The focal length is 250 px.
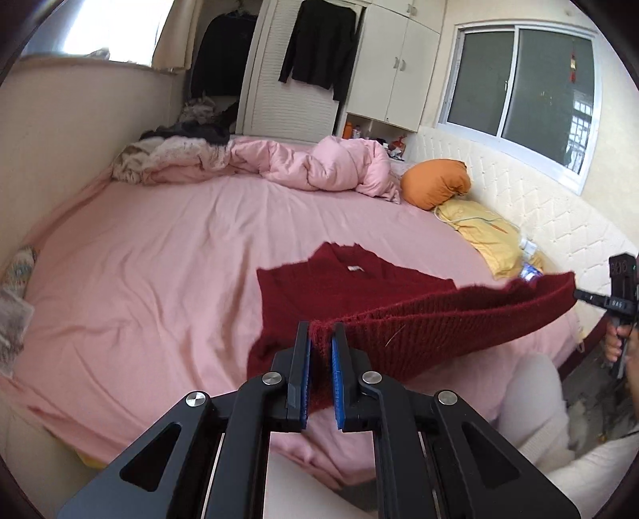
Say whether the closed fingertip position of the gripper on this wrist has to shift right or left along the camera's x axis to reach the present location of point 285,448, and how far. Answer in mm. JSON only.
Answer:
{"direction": "left", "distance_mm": 42}

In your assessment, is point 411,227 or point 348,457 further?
point 411,227

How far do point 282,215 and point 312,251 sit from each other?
0.219 m

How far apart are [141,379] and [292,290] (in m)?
0.334

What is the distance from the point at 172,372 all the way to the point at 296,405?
13.47 inches

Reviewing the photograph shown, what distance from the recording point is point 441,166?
1.058 metres

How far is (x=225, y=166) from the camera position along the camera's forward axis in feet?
3.415

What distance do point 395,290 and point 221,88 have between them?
196.1cm

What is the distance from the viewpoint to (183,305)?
410 millimetres

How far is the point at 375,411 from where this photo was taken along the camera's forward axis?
6.1 cm

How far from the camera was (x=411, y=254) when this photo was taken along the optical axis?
29.84 inches

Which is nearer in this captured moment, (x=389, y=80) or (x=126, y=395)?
(x=126, y=395)

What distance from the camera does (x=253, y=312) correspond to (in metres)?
0.440

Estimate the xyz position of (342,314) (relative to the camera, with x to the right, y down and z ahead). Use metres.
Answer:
(0.048, 0.090, 0.476)

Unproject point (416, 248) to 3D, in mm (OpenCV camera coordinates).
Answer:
(338, -69, 799)

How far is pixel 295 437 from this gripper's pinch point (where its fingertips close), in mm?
241

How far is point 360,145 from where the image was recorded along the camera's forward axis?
1155 mm

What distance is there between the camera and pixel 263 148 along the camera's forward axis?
1064 mm

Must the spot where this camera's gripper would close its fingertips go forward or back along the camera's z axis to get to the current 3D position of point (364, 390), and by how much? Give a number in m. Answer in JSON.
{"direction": "back", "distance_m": 0.062}

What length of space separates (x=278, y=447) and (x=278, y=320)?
0.722 feet

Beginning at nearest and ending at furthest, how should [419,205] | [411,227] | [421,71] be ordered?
1. [411,227]
2. [419,205]
3. [421,71]

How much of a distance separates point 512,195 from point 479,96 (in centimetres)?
84.5

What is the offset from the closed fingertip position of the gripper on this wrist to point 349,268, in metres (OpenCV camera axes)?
(0.077, -0.033, 0.467)

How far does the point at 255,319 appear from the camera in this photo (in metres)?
0.428

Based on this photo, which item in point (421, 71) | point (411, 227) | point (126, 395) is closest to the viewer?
point (126, 395)

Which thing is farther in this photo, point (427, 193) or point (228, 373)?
point (427, 193)

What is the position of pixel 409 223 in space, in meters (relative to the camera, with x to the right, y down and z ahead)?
(0.387, -0.189, 0.976)
